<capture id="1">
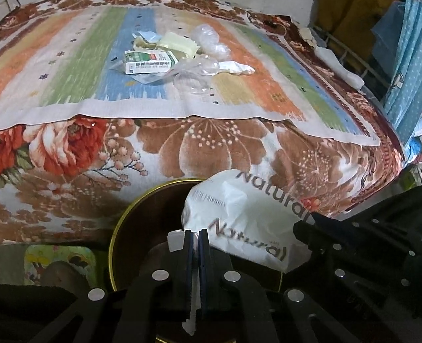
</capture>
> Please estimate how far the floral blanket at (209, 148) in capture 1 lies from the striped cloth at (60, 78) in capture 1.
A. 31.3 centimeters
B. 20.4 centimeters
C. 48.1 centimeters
A. 31.3 centimeters
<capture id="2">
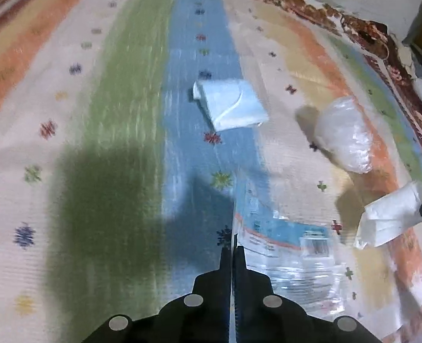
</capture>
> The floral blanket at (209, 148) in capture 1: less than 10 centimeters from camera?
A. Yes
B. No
B. No
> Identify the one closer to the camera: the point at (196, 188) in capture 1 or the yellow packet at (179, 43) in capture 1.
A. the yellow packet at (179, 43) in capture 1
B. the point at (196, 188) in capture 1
B. the point at (196, 188) in capture 1
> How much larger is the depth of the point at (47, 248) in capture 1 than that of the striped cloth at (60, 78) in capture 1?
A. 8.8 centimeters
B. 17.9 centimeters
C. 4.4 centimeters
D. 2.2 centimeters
A. 8.8 centimeters
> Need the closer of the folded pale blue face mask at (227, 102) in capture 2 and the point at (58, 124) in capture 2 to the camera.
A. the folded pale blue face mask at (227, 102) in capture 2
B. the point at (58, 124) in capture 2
B. the point at (58, 124) in capture 2
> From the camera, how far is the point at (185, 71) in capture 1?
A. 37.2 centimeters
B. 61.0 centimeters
A. 37.2 centimeters
